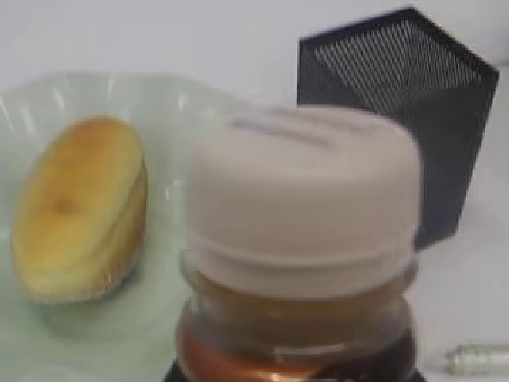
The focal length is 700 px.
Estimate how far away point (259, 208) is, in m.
0.080
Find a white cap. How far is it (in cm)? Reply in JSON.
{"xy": [304, 192], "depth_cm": 7.9}
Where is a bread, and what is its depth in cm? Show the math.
Location: (80, 206)
Endpoints: (16, 210), (145, 210)
Apparent span = 145 - 16 = 129 px
Real span ≈ 6.4 cm
Depth = focal length × real span / apparent span = 700 × 6.4 / 129 = 34.7 cm
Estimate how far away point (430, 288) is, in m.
0.381
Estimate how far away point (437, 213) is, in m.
0.383
